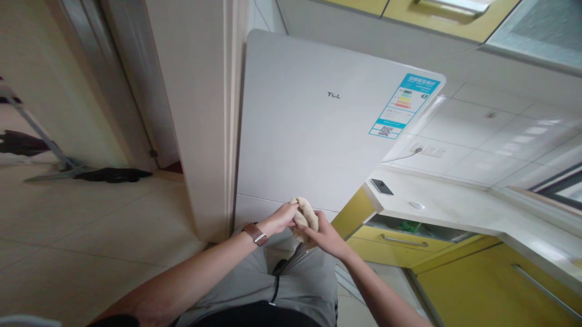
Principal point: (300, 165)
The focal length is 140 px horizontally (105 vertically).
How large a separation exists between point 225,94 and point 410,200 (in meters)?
1.004

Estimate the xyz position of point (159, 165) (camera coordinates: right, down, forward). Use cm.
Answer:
(-161.5, 0.2, 161.3)

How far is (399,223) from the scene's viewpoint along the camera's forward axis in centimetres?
87.5

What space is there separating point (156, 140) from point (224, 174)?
141.9 cm

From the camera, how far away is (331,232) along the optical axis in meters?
0.333

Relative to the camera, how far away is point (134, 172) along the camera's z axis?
5.109 ft

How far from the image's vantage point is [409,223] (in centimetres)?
89.0

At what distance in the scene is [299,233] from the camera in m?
0.357

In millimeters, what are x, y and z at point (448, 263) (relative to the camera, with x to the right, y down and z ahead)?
(1063, 921, 1002)

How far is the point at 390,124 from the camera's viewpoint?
1.452ft

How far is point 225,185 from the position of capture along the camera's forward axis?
0.641 meters

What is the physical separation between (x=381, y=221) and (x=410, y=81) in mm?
902

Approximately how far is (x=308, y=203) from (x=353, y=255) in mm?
173

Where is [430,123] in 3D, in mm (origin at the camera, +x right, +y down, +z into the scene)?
(838, -361, 900)

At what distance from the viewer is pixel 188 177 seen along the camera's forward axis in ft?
2.024

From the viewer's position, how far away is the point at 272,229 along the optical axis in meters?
0.309

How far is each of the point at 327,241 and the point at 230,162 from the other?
0.486 meters
